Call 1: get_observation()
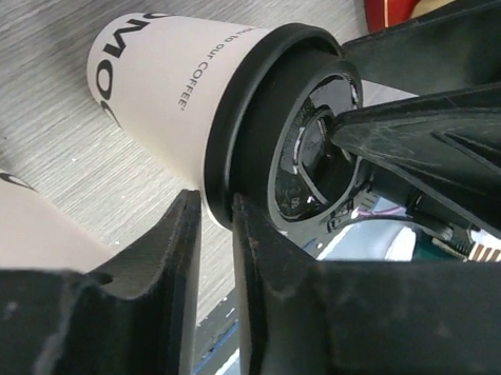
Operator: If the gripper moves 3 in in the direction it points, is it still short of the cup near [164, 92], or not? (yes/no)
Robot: no
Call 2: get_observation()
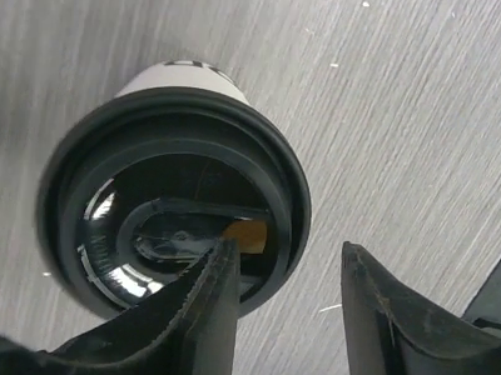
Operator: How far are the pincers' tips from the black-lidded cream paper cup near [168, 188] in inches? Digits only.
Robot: 1.7
